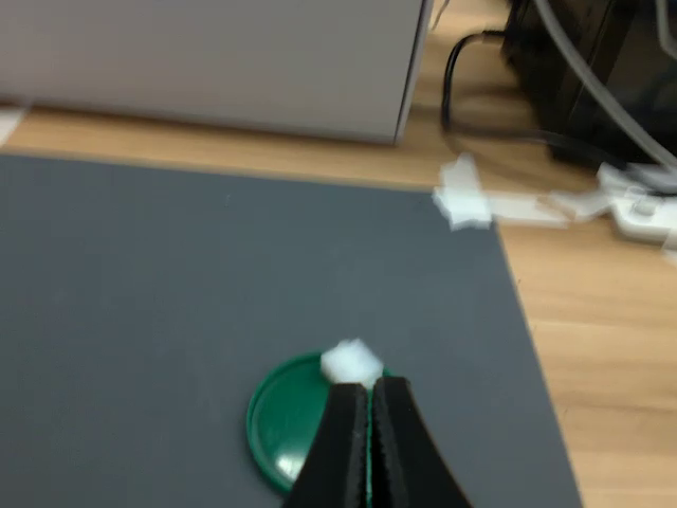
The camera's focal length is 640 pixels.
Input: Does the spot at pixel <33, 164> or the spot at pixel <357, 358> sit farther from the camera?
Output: spot at pixel <33, 164>
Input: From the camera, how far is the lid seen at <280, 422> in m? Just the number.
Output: 0.310
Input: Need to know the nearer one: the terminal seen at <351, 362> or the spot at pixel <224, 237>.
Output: terminal seen at <351, 362>
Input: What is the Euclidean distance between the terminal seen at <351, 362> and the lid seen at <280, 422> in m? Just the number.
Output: 0.051
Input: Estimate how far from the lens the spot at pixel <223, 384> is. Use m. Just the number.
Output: 0.327
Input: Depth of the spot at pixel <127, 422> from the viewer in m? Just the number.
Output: 0.306
